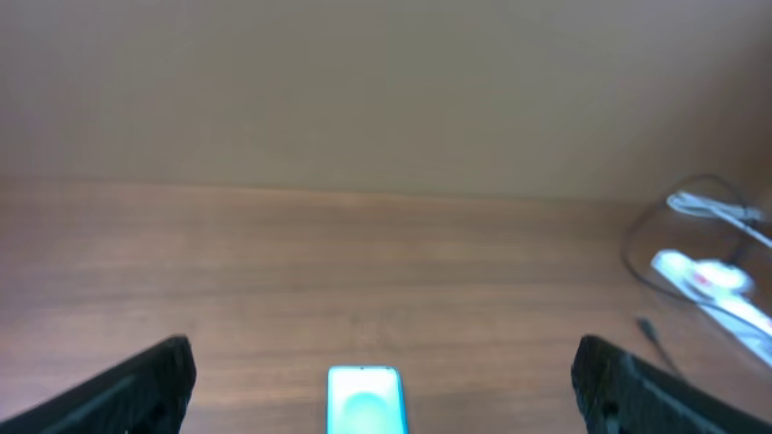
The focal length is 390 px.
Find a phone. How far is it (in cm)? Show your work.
Position in the image: (366, 399)
Edges: (328, 400), (403, 400)
Span in the image = 403 − 328 = 75 px
Real span ≈ 6.9 cm
Distance = focal length × real span / span in the image = 390 × 6.9 / 75 = 35.9 cm
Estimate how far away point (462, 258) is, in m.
0.572
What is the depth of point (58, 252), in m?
0.462
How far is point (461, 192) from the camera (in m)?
0.731
